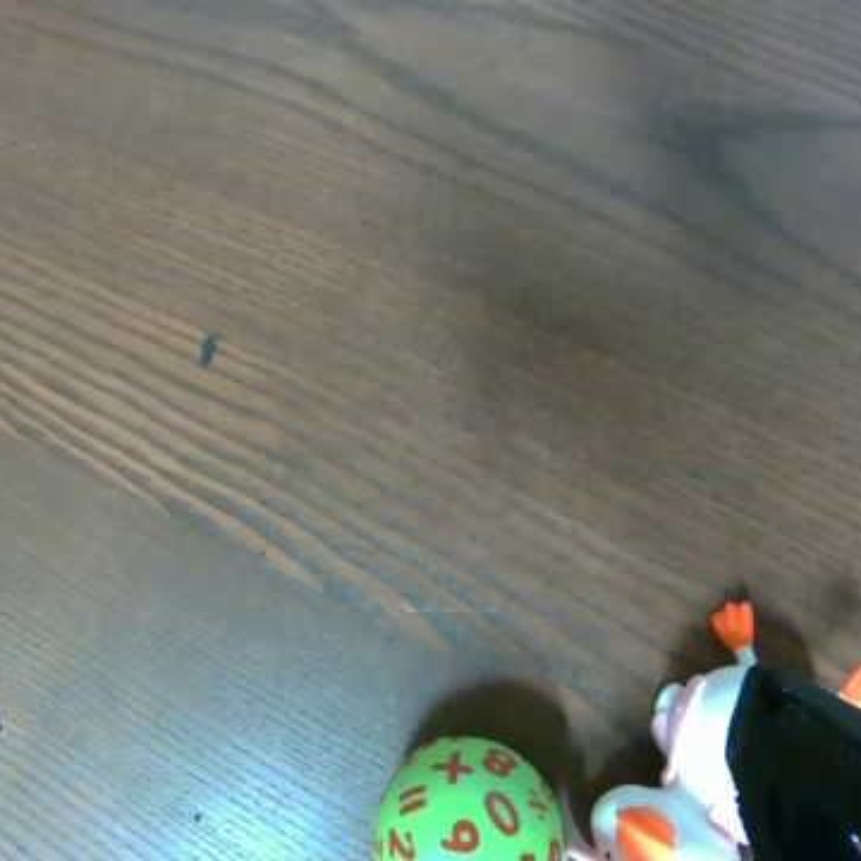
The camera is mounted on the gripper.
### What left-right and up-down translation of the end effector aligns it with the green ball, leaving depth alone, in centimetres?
right 3.9 and down 14.8

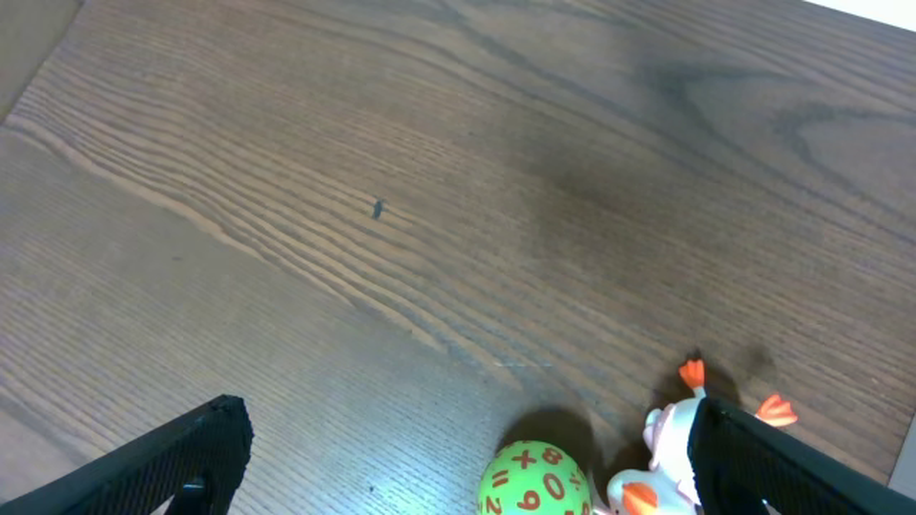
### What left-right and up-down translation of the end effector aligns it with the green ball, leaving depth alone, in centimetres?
right 3.9 and down 14.8

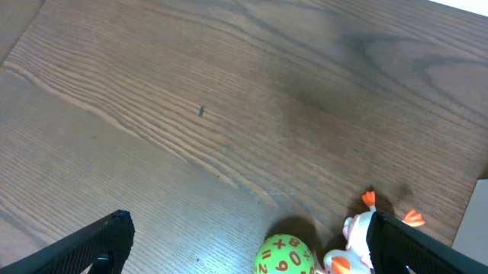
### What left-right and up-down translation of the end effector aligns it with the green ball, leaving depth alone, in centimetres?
right 3.9 and down 14.8

